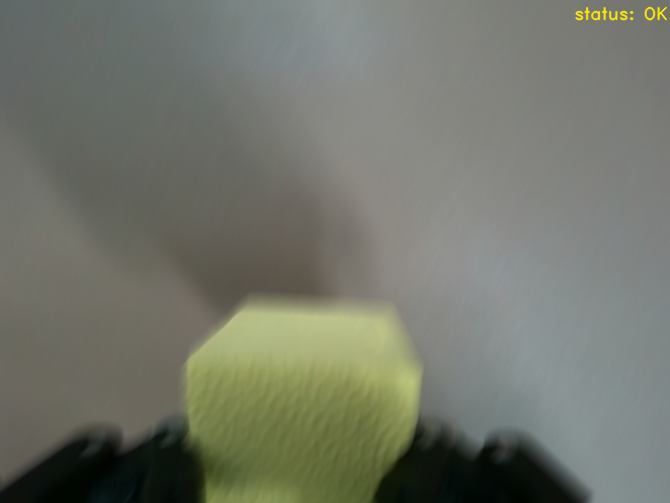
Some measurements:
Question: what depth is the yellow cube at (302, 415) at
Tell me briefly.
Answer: It's about 104 mm away.

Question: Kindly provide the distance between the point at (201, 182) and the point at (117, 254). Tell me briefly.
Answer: Straight line: 65 mm.

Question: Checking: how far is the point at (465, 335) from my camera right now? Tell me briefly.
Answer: It's roughly 225 mm from the lens.

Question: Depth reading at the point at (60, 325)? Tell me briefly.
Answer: Maybe 238 mm.

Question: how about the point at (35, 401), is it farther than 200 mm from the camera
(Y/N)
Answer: Y

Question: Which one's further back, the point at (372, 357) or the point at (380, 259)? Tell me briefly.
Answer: The point at (380, 259) is further.

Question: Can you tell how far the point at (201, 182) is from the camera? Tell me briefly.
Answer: Estimated at 217 mm.

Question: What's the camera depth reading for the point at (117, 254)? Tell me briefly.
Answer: Close to 228 mm.

